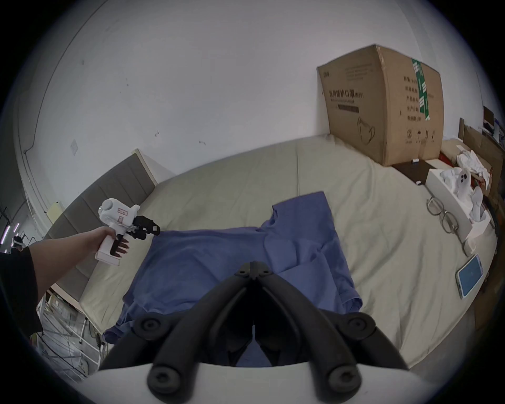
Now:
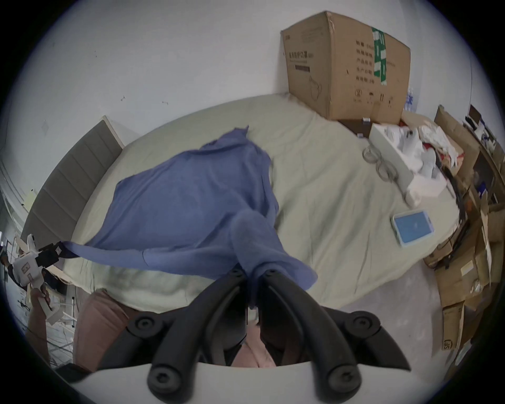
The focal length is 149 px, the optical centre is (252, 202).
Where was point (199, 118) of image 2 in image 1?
[242, 163]
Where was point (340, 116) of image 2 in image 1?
[395, 161]
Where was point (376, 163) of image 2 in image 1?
[439, 215]
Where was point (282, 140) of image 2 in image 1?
[352, 198]
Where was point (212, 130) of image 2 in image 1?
[264, 181]
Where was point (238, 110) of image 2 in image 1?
[286, 156]
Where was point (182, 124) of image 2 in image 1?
[223, 169]
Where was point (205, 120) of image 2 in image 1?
[251, 167]
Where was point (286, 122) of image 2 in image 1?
[346, 172]
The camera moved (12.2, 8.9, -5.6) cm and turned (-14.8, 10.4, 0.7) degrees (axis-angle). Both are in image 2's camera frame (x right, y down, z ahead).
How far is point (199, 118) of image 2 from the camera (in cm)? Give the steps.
In image 1: (242, 163)
Lens distortion: too large to triangulate
Depth: about 79.9 cm
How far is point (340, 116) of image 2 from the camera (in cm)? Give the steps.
In image 1: (395, 161)
Lens distortion: too large to triangulate
Depth: about 52.5 cm
